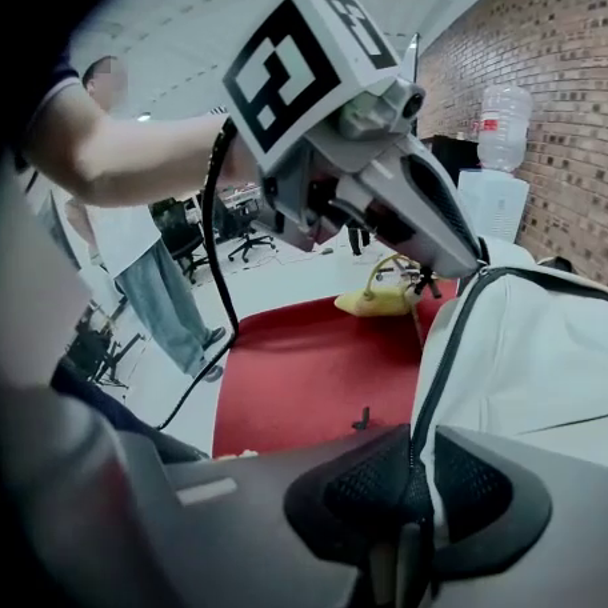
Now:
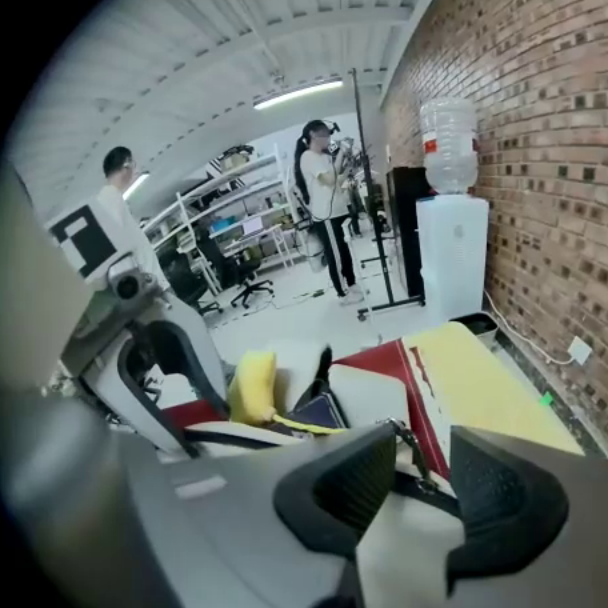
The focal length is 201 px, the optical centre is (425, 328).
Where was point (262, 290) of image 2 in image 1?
[263, 244]
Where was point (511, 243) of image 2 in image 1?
[540, 224]
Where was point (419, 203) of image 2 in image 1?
[464, 173]
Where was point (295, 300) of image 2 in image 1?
[302, 257]
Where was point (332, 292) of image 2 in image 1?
[345, 251]
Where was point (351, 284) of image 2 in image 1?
[366, 244]
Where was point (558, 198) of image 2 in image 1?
[591, 194]
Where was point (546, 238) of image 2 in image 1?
[574, 224]
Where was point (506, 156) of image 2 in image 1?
[549, 149]
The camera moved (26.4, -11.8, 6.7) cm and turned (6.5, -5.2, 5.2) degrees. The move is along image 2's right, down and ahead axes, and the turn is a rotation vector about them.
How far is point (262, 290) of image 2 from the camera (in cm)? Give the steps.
Same point in image 1: (263, 244)
Lens distortion: too large to triangulate
Depth by eye ≈ 226.1 cm
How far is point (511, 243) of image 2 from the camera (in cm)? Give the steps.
Same point in image 1: (540, 224)
Lens distortion: too large to triangulate
Depth by eye ≈ 91.8 cm
